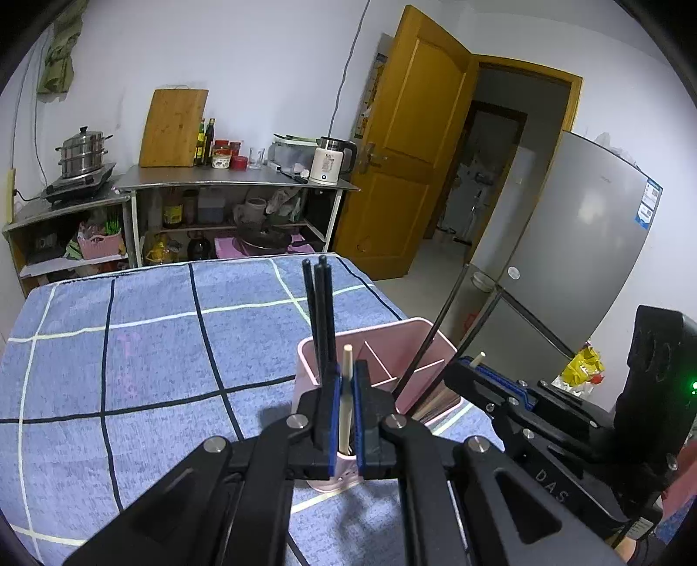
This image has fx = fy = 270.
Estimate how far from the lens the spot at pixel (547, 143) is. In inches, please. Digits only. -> 68.8
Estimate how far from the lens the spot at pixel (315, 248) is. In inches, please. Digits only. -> 60.3
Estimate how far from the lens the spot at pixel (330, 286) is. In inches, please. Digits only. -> 4.9
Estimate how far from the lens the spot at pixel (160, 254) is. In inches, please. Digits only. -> 45.0
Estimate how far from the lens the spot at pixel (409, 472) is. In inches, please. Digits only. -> 2.2
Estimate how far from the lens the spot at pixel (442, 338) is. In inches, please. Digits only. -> 10.1
